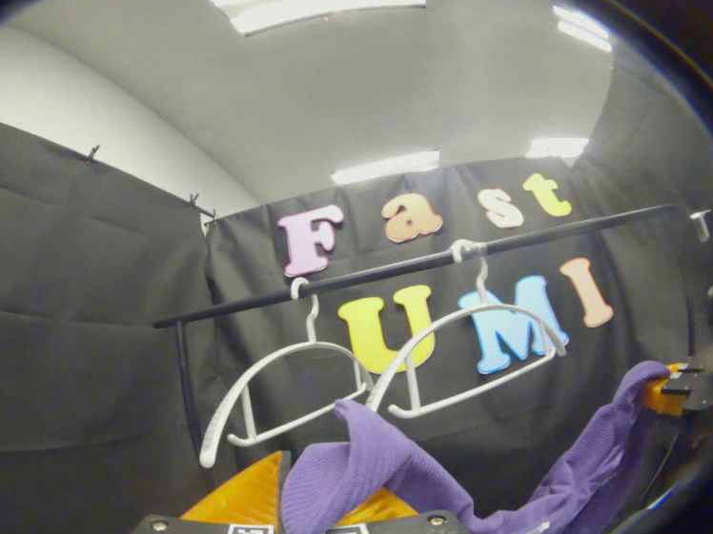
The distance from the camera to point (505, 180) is 125.7 centimetres.
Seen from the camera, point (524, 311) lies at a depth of 39.6 centimetres.
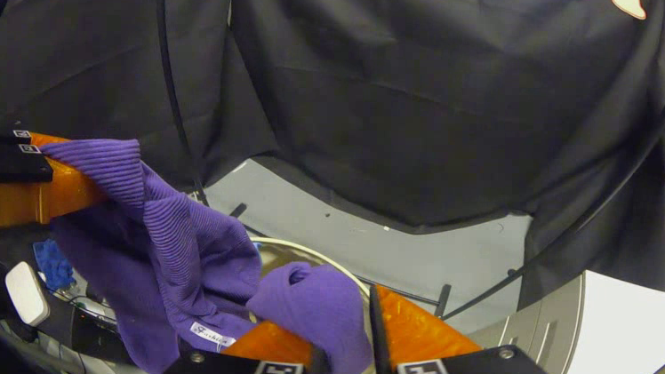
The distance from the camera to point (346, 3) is 67.1 centimetres.
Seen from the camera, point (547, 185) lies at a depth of 91.3 centimetres.
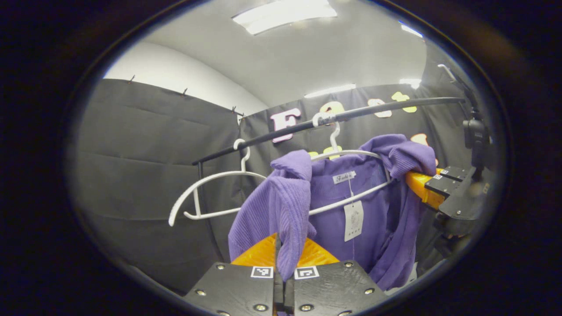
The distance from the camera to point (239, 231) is 15.6 centimetres.
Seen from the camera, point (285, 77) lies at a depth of 226.9 centimetres.
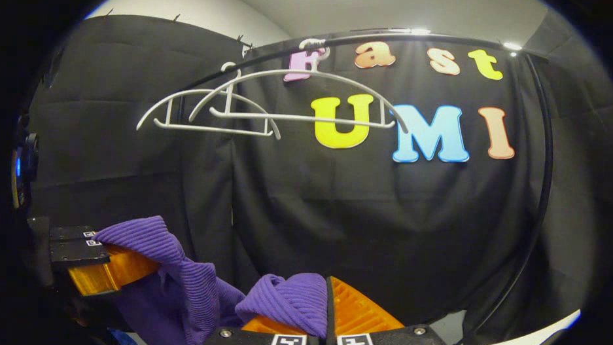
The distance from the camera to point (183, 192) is 86.2 centimetres.
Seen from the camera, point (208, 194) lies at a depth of 97.9 centimetres.
